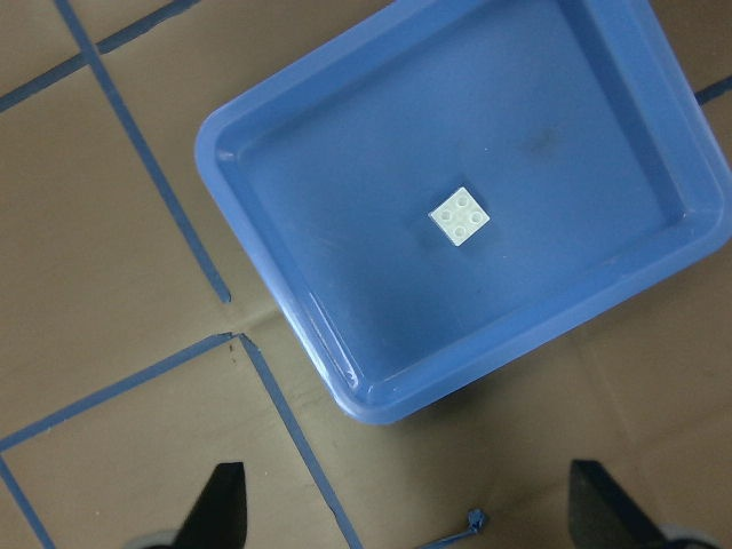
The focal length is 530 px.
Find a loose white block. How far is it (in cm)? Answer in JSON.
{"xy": [458, 216], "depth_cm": 39.5}
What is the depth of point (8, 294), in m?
0.429
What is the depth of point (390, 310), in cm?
42.5
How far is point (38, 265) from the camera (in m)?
0.426
